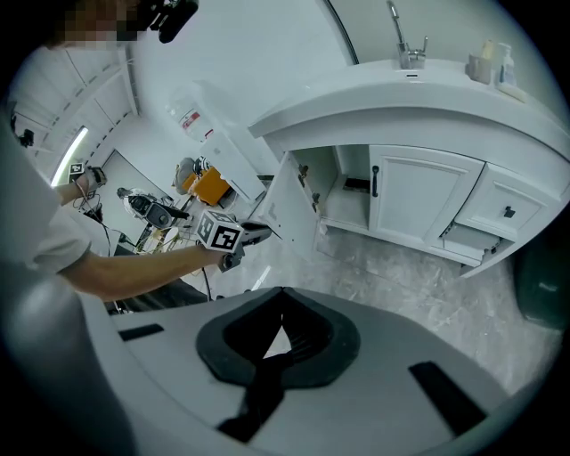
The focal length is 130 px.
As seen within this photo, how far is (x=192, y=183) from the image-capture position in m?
2.64

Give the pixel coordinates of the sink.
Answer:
(410,76)

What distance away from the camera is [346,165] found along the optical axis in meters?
0.85

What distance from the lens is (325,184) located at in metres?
0.77

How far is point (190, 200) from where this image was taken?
10.853ft

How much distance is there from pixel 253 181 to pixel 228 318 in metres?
1.56

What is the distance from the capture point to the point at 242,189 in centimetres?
146.8

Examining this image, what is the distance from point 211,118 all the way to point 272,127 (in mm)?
1261

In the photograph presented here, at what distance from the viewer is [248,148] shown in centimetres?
135.5

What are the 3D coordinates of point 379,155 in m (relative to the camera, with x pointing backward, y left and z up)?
(-0.282, -0.242, 0.171)

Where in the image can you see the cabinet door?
(287, 200)

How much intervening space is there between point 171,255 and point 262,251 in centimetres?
91.3

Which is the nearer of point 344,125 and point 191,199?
point 344,125

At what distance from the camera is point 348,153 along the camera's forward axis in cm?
76.3

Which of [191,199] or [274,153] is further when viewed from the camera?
[191,199]

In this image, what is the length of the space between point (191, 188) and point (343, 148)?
9.987 ft

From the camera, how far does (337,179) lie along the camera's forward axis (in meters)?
0.87

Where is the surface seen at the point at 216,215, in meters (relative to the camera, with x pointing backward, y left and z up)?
(-0.273, 0.147, 0.016)

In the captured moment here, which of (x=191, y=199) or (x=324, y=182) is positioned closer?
(x=324, y=182)
